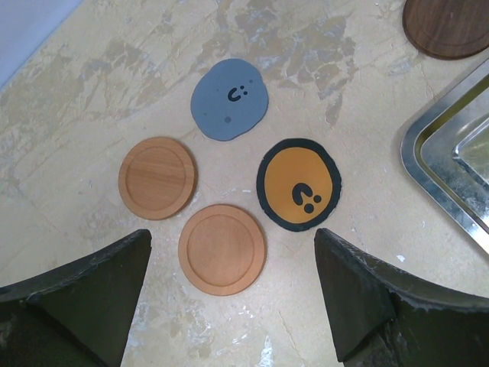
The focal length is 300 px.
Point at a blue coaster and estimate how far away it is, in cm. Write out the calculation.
Location: (230, 99)
Opposite edges: (201, 129), (258, 71)
Span in the image = sqrt((258 - 201)^2 + (129 - 71)^2) = 81 px
True span: about 8.6 cm
Distance = focal length * true span / span in the image = 300 * 8.6 / 81 = 31.9 cm
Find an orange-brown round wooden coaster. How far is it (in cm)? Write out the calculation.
Location: (221, 246)
Opposite edges: (222, 205), (222, 295)
Span in the image = 295 - 205 = 90 px
True span: about 8.9 cm
Distance = focal length * true span / span in the image = 300 * 8.9 / 90 = 29.7 cm
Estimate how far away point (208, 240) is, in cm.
30.0
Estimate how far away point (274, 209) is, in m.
0.30
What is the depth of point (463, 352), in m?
0.05
